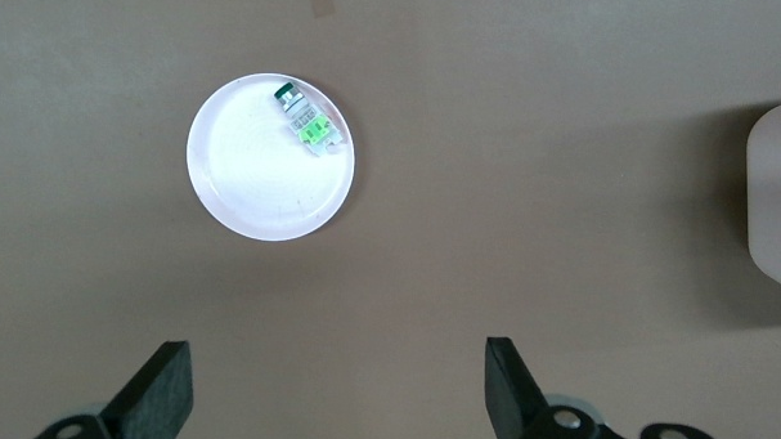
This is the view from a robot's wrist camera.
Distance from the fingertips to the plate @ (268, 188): 41.7 cm.
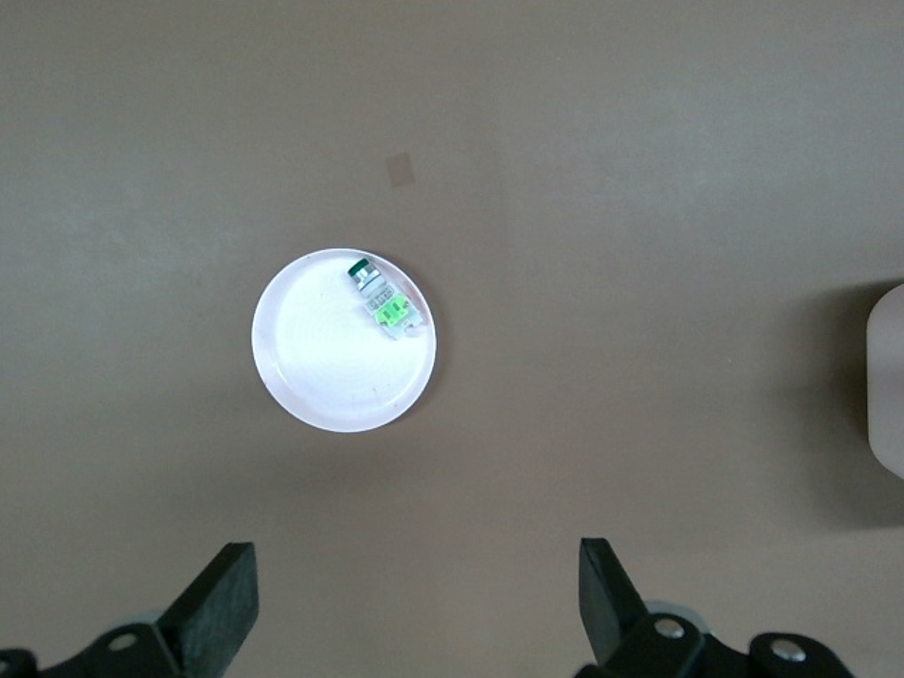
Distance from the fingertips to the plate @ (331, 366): 41.9 cm.
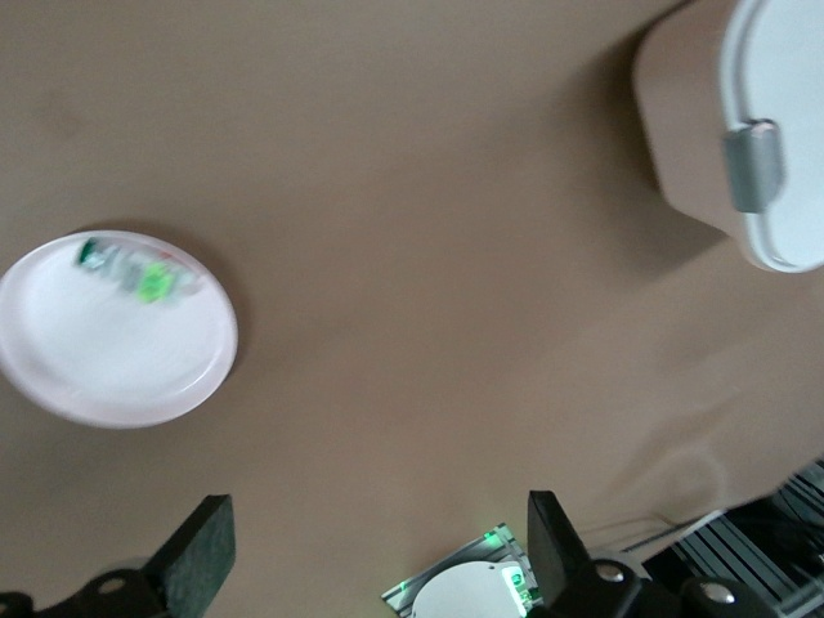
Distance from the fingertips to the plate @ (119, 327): 38.0 cm.
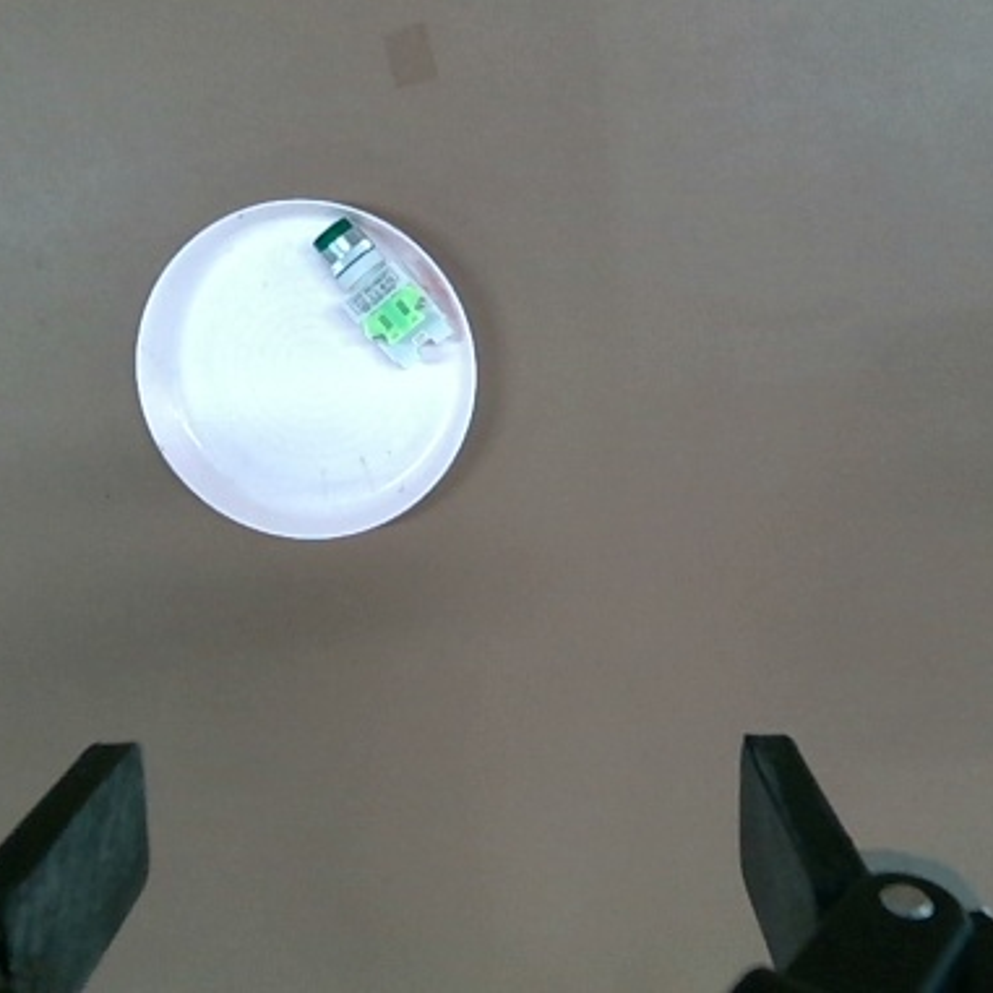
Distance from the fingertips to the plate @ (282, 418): 41.9 cm.
